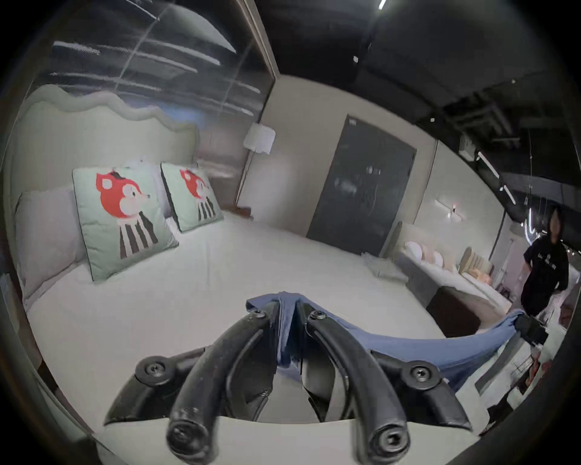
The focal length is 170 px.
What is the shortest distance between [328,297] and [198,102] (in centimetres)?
174.4

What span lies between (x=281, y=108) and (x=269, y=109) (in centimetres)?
21.8

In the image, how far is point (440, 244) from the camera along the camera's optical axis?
102.26 inches

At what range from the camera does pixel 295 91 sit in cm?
235.7

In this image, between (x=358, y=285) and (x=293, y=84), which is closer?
(x=358, y=285)

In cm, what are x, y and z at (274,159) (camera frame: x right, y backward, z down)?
(-27.4, -271.3, -121.7)

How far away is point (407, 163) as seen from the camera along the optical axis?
2511 millimetres

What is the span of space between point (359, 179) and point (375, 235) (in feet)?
3.466

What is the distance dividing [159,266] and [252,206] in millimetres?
2521

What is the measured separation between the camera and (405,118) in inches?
88.19

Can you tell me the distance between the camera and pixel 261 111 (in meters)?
2.446

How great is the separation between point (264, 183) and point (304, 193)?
28.03 inches

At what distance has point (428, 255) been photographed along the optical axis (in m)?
2.320

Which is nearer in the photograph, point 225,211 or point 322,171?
point 225,211

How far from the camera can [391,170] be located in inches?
101.82

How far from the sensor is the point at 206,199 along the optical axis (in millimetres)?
990

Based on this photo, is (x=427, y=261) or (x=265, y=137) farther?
(x=427, y=261)

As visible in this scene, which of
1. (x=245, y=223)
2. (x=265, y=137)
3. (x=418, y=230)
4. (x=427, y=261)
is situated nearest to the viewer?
(x=245, y=223)

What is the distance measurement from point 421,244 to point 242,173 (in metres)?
3.388

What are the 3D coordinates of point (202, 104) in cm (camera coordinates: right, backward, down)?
(-79.3, -113.2, -115.3)

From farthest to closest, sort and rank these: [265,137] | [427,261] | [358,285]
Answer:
1. [427,261]
2. [265,137]
3. [358,285]

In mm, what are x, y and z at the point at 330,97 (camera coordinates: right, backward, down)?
(681, -2334, -2340)

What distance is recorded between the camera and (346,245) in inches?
119.08
